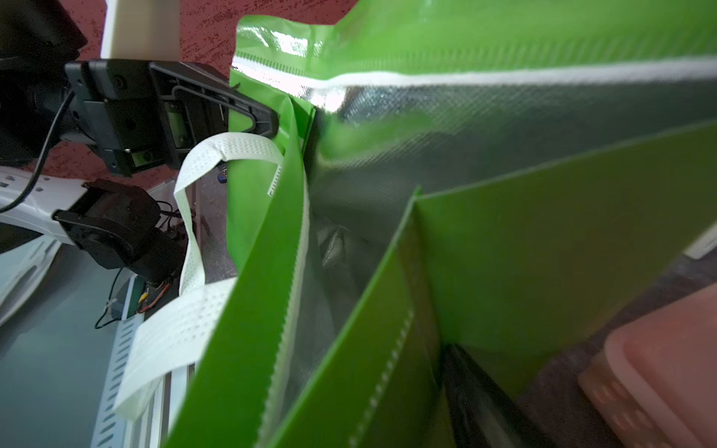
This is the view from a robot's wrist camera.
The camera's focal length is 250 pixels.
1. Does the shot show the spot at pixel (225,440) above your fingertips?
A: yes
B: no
B
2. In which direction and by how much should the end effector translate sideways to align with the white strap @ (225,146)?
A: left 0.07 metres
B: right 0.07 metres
A
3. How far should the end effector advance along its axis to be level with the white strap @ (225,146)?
0.07 metres
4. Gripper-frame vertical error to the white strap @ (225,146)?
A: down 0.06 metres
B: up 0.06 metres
B
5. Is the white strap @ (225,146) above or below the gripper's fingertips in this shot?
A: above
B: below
A
